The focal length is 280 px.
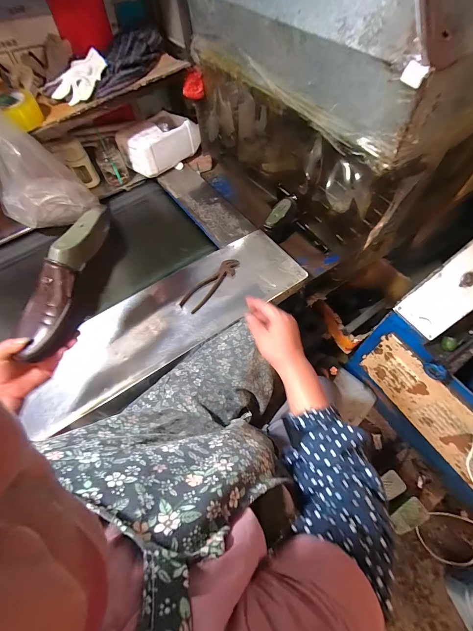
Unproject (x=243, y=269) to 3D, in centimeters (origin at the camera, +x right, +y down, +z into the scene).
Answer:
(1.8, -12.7, 78.0)

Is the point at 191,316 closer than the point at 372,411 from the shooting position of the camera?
Yes

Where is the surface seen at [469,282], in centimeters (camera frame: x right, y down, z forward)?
(61.6, -8.7, 74.1)

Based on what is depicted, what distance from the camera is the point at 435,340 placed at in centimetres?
80.1

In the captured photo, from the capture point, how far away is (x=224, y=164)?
46.29 inches

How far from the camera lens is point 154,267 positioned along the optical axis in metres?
0.815

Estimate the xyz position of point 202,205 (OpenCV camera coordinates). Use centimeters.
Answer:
(-11.2, -36.8, 93.7)

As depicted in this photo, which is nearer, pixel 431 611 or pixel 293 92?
pixel 293 92

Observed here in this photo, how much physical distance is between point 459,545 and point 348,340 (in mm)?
840

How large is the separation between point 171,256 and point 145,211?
23.6 cm

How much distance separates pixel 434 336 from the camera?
774mm

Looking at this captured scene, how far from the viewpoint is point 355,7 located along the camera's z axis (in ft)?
1.504

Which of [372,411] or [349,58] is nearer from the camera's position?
[349,58]

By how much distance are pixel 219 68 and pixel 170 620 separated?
1.033m

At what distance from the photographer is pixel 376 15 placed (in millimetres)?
443

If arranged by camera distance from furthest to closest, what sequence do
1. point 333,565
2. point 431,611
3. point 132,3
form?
point 431,611, point 132,3, point 333,565

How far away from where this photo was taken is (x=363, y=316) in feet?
3.704

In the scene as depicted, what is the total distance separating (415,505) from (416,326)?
2.351 ft

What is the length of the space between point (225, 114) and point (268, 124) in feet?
0.744

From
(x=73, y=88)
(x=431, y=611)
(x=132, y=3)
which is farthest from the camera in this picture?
(x=431, y=611)

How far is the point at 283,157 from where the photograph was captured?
1009 mm

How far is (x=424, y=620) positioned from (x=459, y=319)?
3.667 ft

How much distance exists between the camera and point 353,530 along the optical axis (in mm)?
287
